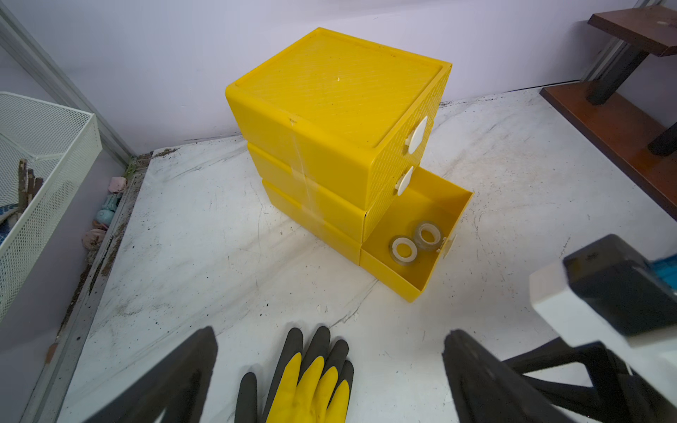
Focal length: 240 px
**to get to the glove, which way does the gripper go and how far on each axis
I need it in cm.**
Left 3 cm, down 22 cm and forward 9 cm.

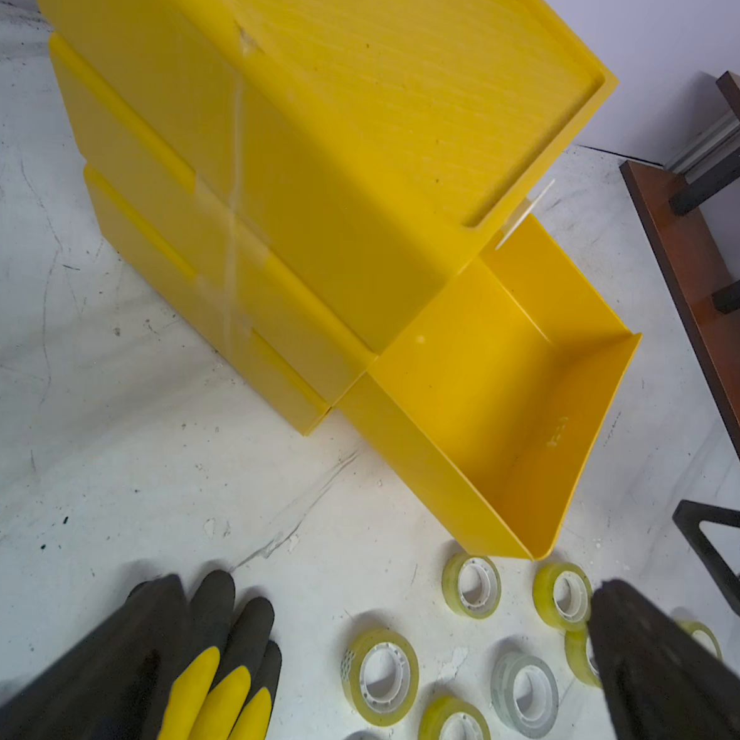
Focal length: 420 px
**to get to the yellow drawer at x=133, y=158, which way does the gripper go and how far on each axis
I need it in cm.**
Left 12 cm, up 8 cm and forward 15 cm.

